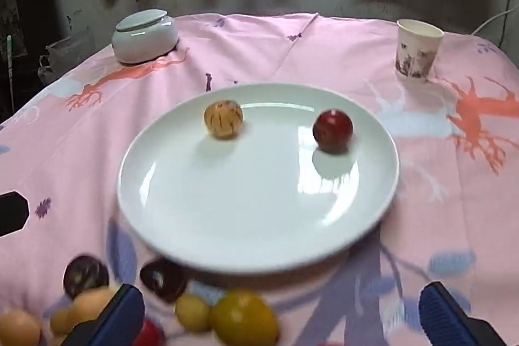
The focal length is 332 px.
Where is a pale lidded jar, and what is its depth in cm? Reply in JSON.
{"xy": [144, 36], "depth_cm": 53.3}
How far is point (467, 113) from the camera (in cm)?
36.9
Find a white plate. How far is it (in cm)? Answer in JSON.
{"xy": [234, 218], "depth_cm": 27.2}
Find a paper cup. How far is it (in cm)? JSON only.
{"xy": [417, 50], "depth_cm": 40.9}
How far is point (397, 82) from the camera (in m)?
0.442
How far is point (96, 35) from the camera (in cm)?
131.0
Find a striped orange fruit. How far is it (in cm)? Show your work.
Location: (222, 119)
Endpoints: (204, 123), (243, 117)
Span in pixels = sqrt((243 - 204)^2 + (123 - 117)^2) = 39 px
Physical span: about 4.0 cm
Depth = focal length * physical span / span in pixels = 332 * 4.0 / 39 = 34.1 cm
